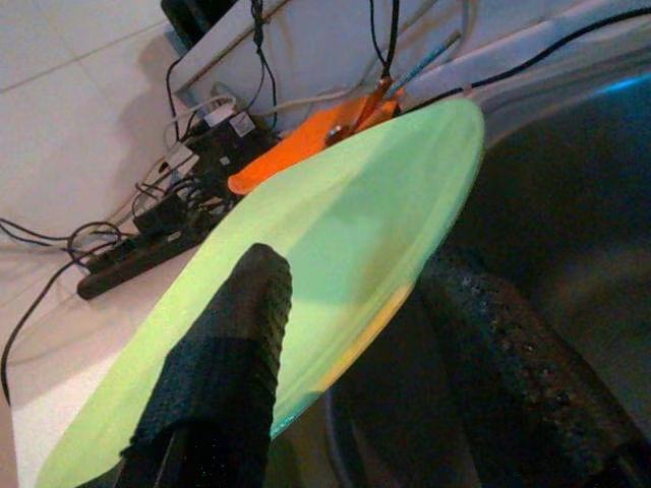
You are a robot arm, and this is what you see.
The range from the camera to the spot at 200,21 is 72 centimeters.
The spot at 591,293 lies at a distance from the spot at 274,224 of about 30 centimeters.
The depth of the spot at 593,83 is 33 centimeters.
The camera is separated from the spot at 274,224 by 27 centimeters.
